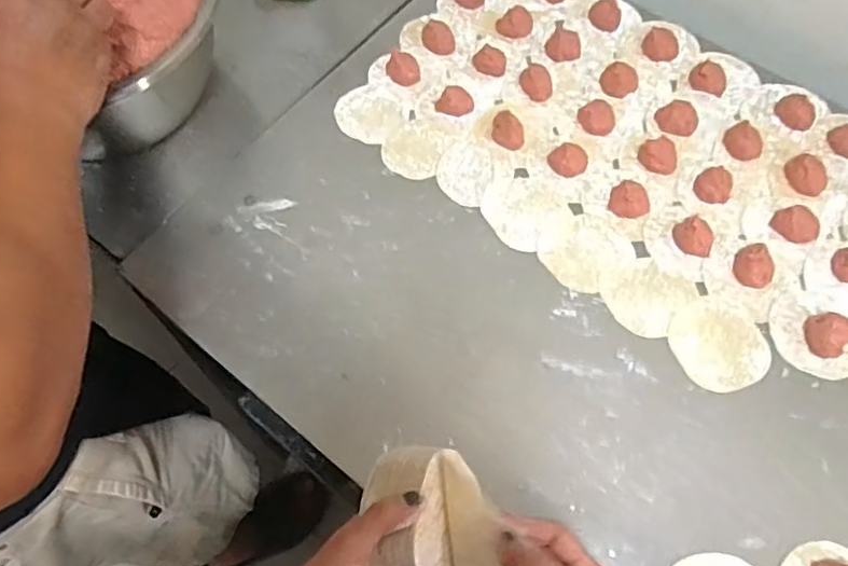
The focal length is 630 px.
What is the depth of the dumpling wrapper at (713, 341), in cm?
55.8
